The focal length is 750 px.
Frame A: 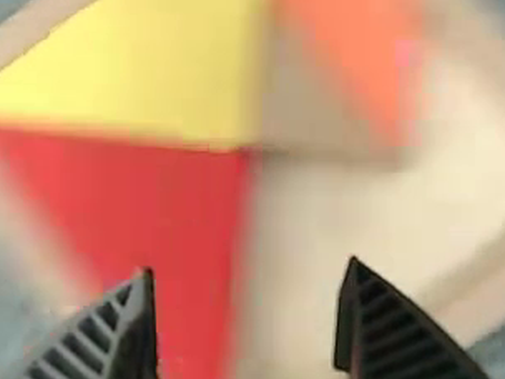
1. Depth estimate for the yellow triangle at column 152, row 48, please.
Around 7.0 in
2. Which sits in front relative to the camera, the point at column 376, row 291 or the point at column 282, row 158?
The point at column 376, row 291
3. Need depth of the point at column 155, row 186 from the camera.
Around 6.8 in
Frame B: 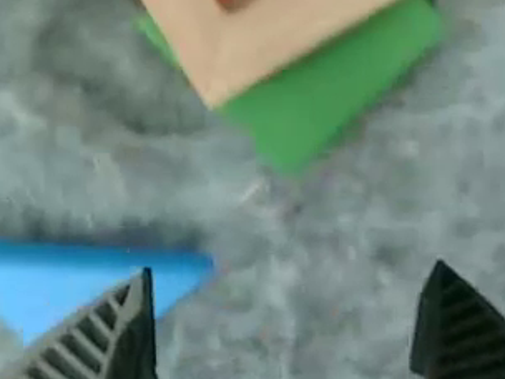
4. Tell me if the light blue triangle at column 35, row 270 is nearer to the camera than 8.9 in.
Yep
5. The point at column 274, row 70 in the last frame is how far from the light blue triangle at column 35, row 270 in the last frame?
Around 2.2 in
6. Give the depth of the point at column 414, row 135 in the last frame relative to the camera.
Around 5.4 in
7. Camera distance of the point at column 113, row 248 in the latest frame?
Around 5.5 in
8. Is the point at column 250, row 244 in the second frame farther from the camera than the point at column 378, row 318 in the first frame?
Yep
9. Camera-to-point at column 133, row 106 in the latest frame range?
Around 5.3 in
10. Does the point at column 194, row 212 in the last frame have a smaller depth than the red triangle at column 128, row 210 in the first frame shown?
Yep
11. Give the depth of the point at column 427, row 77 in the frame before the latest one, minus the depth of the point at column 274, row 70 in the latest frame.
2.2 in
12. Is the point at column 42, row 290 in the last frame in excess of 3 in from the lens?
Yep
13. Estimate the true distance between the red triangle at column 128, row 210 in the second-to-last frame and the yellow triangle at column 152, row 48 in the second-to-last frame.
Around 1.5 in
